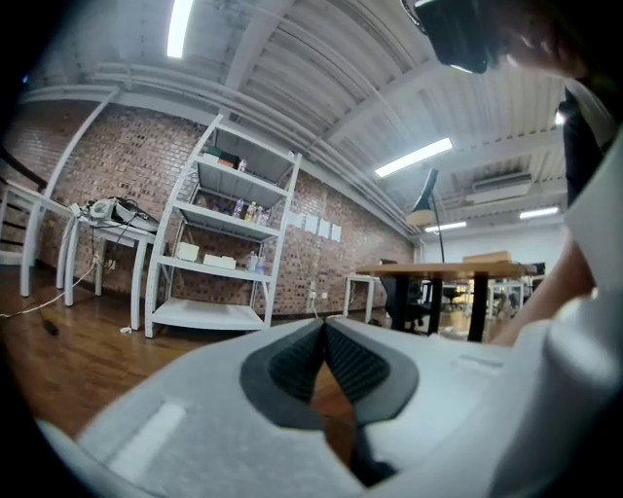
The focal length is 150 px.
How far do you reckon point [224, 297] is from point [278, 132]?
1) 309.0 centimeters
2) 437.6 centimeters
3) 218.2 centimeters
3)

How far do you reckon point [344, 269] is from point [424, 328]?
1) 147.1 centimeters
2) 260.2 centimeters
1)

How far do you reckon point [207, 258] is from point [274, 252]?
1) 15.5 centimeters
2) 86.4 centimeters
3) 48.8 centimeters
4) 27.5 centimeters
2)

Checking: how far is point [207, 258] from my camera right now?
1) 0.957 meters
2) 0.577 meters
1)

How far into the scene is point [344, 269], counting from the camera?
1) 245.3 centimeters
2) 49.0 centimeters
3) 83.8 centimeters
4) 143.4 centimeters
1)

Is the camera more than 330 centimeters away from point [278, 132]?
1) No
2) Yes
1)

